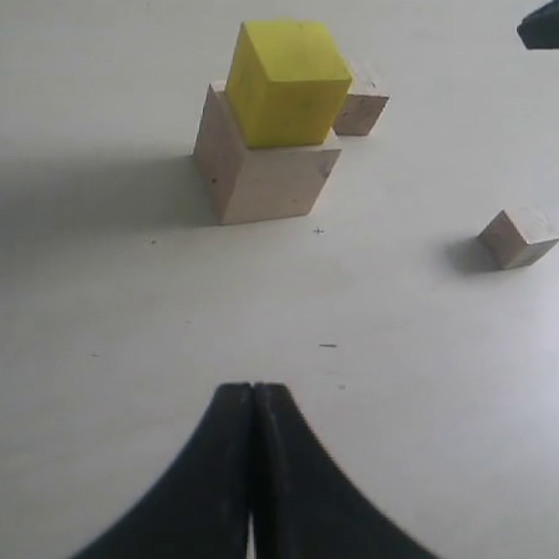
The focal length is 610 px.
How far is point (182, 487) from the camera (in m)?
0.079
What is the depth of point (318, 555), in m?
0.064
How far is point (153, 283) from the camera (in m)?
0.440
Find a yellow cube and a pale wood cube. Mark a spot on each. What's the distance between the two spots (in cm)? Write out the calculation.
Yellow cube: pixel (288, 82), depth ≈ 38.4 cm
Pale wood cube: pixel (258, 184), depth ≈ 45.1 cm
Difference across the image ≈ 5.7 cm
Depth difference = 45.1 - 38.4 = 6.7 cm
Total distance = √(difference across the image² + depth difference²) = √(5.7² + 6.7²) = 8.8 cm
